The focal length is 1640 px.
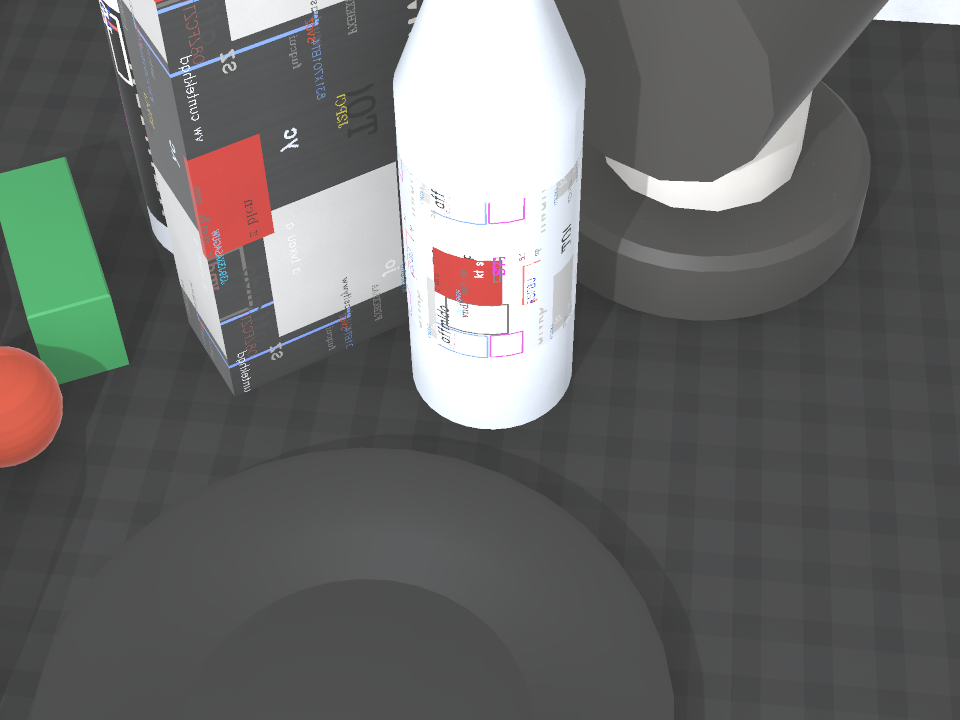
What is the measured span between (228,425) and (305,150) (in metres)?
0.116

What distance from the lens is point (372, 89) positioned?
1.762 ft

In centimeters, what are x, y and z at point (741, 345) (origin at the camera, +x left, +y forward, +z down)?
(-9.9, 62.1, -0.5)

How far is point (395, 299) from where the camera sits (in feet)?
2.024

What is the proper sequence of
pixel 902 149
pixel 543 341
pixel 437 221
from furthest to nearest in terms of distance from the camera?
pixel 902 149 → pixel 543 341 → pixel 437 221

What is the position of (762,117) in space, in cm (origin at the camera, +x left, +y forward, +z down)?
(-9.3, 53.9, -8.0)

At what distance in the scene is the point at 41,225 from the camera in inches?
24.07

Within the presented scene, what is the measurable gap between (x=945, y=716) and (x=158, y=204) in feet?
1.126

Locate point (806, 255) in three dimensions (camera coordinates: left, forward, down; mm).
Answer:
(-122, 612, -39)

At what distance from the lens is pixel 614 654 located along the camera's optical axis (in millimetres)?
518

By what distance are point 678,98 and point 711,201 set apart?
68 mm

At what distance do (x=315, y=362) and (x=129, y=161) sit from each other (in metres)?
0.140

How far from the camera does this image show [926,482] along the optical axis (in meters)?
0.579

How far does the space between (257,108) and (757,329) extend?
218 mm

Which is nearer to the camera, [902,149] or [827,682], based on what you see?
[827,682]

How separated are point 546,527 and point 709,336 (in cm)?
12.1

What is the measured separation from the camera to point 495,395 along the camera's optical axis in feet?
1.910

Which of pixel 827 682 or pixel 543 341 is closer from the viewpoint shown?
pixel 827 682

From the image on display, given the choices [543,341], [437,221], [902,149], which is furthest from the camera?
[902,149]

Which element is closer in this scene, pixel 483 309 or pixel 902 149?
pixel 483 309

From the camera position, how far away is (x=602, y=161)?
2.089 feet

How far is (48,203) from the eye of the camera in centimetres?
61.9

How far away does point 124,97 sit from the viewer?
604 millimetres
